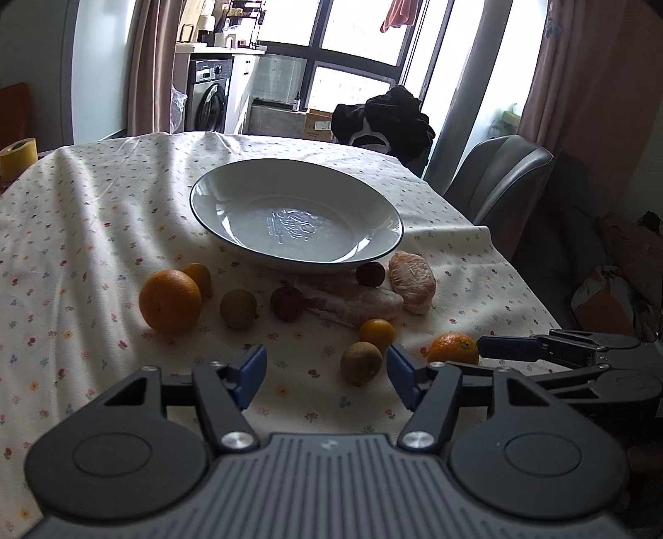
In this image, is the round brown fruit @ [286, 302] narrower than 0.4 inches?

no

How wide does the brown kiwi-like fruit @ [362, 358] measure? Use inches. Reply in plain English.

I'd estimate 1.2 inches.

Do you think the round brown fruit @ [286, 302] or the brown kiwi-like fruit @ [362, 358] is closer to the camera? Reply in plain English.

That would be the brown kiwi-like fruit.

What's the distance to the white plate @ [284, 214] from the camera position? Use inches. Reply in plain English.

Its depth is about 12.8 inches.

